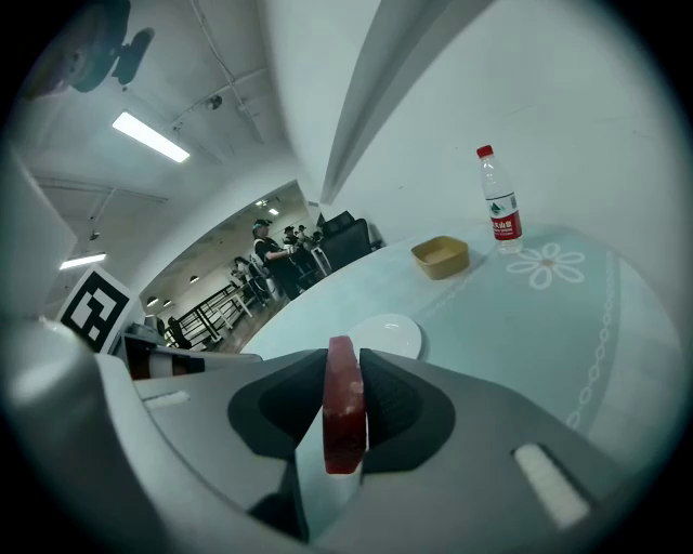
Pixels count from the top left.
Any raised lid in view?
nope
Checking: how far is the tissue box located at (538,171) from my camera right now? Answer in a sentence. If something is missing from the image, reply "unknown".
unknown
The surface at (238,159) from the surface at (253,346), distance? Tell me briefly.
Approximately 3.54 m.
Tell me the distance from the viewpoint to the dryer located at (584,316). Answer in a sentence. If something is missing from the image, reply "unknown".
unknown
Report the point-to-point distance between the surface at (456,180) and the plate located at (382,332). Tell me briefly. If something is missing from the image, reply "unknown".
Close to 0.63 m.
